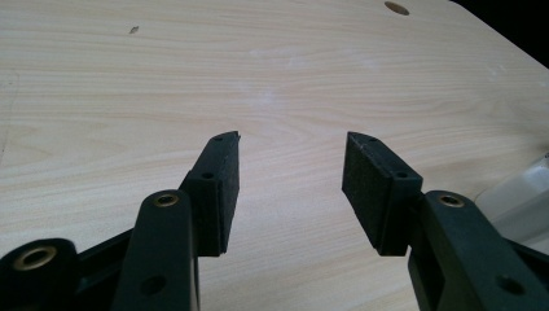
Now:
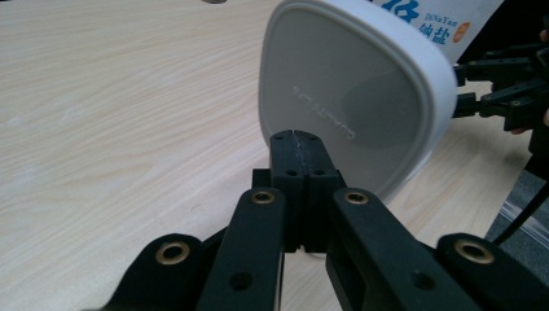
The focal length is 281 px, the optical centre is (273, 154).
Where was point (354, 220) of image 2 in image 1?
on the gripper
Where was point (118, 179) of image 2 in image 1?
[337, 129]
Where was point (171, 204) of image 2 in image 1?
hidden
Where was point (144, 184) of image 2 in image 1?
hidden
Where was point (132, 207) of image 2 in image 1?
hidden
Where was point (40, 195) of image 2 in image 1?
[278, 117]
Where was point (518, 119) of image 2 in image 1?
out of view
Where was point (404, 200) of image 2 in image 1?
out of view
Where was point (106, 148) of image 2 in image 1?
[325, 100]
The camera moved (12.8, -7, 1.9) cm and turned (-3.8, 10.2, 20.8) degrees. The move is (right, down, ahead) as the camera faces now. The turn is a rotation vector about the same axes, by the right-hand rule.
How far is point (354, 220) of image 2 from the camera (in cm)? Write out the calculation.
Match in image 1: it moves with the camera, so can't triangulate
Estimated depth ≈ 6.6 cm
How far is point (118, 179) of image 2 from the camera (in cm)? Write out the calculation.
Match in image 1: (337, 129)
Lens distortion: small
Corrected for the turn = (337, 129) rotated by (3.8, -10.2, -20.8) degrees = (271, 99)
Shift in x = 271 - 118 = 153 px
Pixels from centre = 271 - 273 = -2 px
Depth = (focal length · move right - pixels from centre · move ahead) / shift = (281 · 12.8 - (-2) · 1.9) / 153 = (3596.8 - (-3.8)) / 153 = 3600.6 / 153 = 23.5 cm
